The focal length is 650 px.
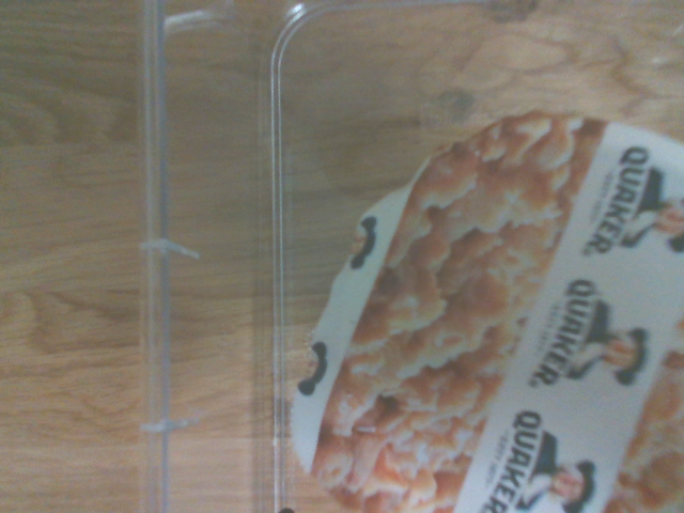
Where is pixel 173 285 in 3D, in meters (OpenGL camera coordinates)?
(-0.056, -0.012, -0.214)

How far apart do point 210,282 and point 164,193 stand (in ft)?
0.112

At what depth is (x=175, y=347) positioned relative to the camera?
211 millimetres

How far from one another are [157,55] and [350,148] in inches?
2.90

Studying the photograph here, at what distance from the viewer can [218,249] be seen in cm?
21.5

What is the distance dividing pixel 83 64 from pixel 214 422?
0.129 metres

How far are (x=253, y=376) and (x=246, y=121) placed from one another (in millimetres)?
85

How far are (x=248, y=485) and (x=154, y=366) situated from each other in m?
0.049

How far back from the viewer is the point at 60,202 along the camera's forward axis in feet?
0.722

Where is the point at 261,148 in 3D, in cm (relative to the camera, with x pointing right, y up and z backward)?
(-2.8, 3.4, -21.8)

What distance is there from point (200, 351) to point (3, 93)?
113 millimetres

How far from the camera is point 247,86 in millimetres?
221

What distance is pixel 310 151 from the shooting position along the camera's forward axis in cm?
21.7

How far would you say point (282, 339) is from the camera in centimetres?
21.0

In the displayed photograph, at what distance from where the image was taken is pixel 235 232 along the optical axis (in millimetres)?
215

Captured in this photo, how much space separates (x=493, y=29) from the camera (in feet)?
0.717

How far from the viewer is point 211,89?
221 mm

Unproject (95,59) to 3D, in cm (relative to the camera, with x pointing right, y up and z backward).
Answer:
(-8.5, 6.6, -22.5)
